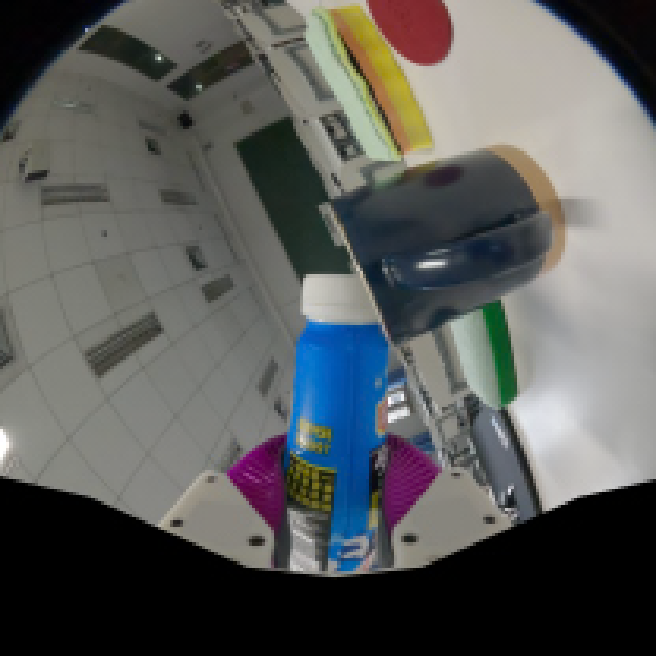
**What's the straight distance from the point at <427, 364> over to the point at <197, 111>?
(A) 744 cm
(B) 1536 cm**
(A) 744 cm

**For this image, determine the depth of the point at <427, 364>.
(A) 52 cm
(B) 91 cm**
(B) 91 cm

**Please report the distance between the lens and the point at <197, 111>.
(A) 1924 cm
(B) 219 cm
(C) 933 cm
(D) 452 cm**
(D) 452 cm

**Quick one: depth of the point at <149, 386>?
(A) 105 cm
(B) 217 cm**
(B) 217 cm

**From the camera, how far is the point at <171, 436>?
(A) 320 cm
(B) 216 cm**
(B) 216 cm

**Estimate, in the real 3D scene, the distance from the point at <285, 253> to the point at <178, 417>.
(A) 215 cm
(B) 435 cm**
(B) 435 cm

**Estimate, in the real 3D scene, the distance from the point at <149, 386> to the point at <171, 436>.
(A) 52 cm
(B) 98 cm**
(A) 52 cm

